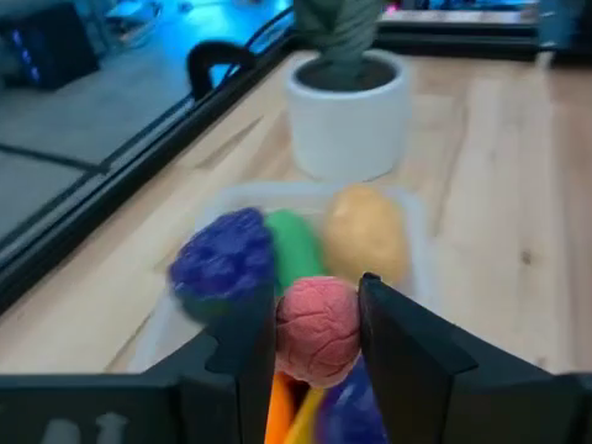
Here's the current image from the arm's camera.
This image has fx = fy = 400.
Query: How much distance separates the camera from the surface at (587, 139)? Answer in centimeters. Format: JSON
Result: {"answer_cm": 34.4}
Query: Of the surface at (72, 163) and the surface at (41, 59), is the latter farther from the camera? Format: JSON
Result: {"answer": true}
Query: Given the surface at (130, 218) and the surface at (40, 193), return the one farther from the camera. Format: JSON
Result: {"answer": "surface at (40, 193)"}
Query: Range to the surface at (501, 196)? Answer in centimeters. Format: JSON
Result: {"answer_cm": 30.0}
